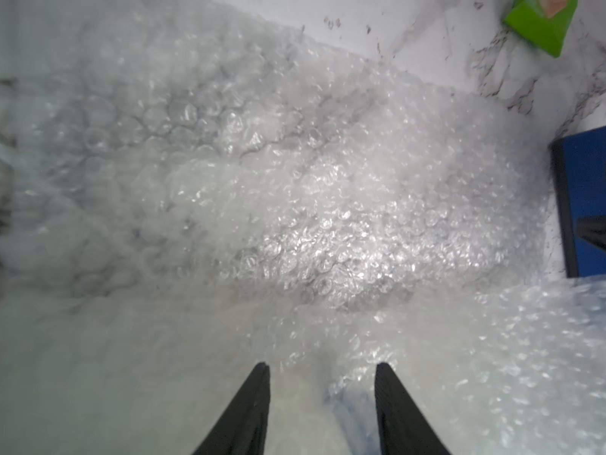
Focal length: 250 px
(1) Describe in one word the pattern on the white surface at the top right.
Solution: Marbled
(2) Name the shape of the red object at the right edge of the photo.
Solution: It's blue, not red, and looks boxy.
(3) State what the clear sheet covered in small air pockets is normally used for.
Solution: It is used to cushion and protect fragile items during packing or shipping.
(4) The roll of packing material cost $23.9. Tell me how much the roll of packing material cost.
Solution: $23.9
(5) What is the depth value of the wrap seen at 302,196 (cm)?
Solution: ~12.9 cm.
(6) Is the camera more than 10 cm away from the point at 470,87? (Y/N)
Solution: Y.
